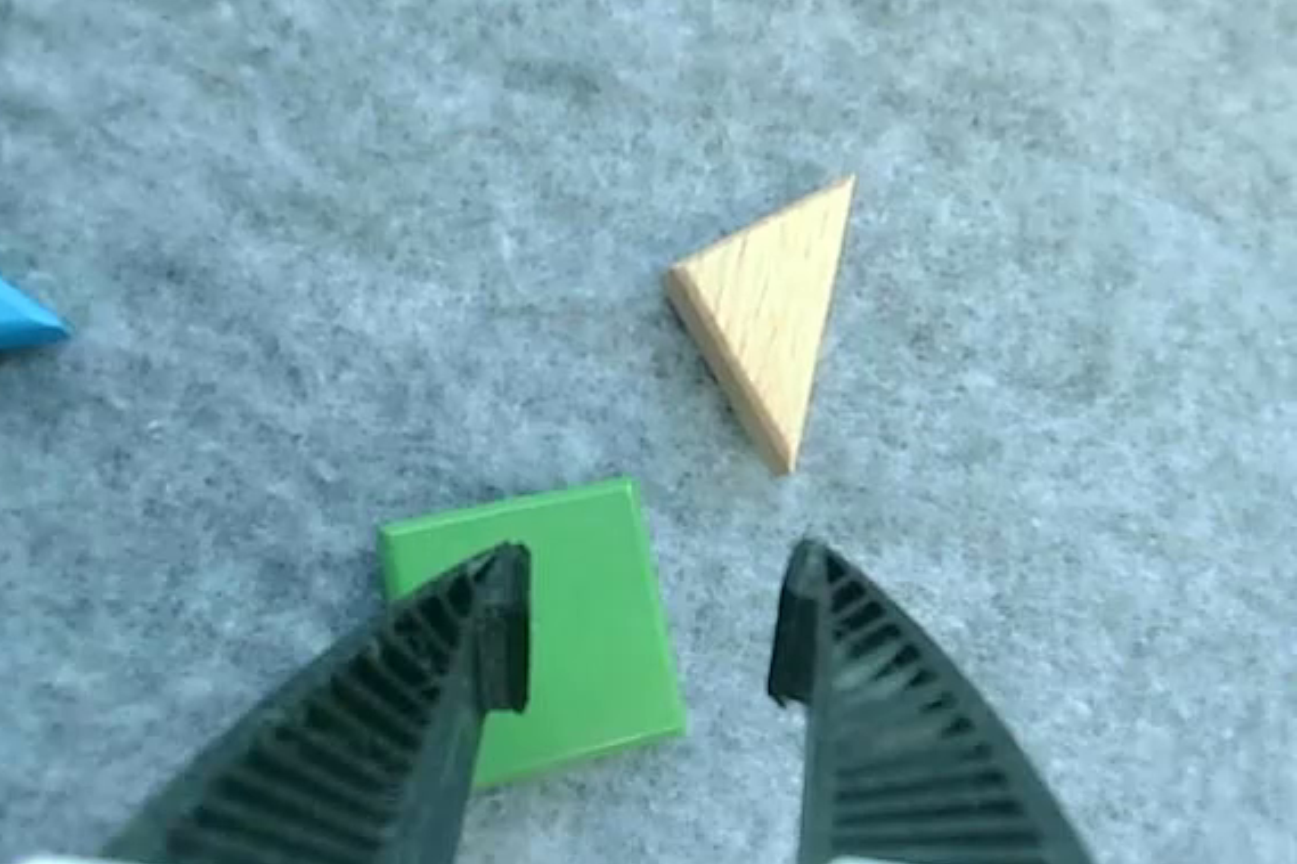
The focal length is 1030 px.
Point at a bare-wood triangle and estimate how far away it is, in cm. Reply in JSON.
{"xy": [773, 311], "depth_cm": 15.1}
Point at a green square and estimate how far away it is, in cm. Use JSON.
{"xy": [548, 632], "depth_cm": 13.6}
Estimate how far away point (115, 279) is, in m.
0.141
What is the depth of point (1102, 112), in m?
0.183
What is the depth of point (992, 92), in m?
0.179
